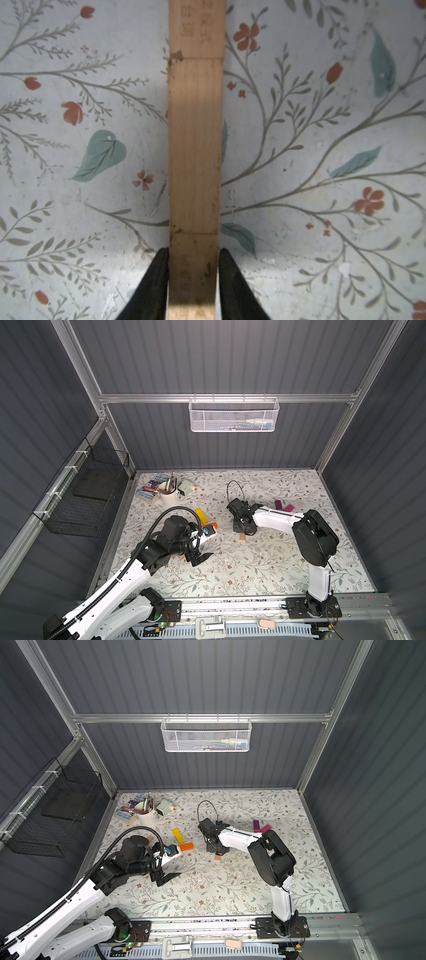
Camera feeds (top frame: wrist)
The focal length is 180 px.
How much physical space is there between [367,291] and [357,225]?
40 millimetres

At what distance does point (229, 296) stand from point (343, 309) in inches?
3.66

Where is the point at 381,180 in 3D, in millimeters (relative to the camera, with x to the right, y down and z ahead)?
(92, 10, 108)

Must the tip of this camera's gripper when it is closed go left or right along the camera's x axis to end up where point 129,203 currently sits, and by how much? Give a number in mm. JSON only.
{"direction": "left", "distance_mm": 39}

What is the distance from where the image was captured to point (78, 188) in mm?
94

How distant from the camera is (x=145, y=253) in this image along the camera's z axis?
10.2 centimetres

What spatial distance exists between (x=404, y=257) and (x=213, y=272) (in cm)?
11.2

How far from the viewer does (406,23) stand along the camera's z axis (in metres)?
0.098

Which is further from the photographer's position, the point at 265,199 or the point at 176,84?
the point at 265,199

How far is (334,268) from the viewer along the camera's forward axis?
0.113 metres

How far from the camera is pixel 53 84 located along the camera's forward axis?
3.36 inches

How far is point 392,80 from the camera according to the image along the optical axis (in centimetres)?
10.1

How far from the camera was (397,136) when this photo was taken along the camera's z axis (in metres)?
0.106

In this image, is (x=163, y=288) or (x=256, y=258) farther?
(x=256, y=258)

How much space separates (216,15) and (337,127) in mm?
80

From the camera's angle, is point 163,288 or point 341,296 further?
point 341,296

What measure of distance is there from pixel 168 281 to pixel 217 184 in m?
0.051

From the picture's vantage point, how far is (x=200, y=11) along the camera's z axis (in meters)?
0.076

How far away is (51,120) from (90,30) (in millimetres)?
49

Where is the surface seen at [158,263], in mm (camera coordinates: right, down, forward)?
(-25, 44, 80)

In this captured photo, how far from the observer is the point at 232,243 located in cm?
10.6

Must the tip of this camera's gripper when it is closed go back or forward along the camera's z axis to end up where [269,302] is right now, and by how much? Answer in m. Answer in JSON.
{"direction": "forward", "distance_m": 0.017}

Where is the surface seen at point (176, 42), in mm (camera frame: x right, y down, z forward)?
(-16, -48, 76)

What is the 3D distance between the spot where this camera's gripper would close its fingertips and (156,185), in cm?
4.2

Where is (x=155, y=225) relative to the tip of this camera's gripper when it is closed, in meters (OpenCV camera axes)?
(-0.024, -0.014, 0.005)
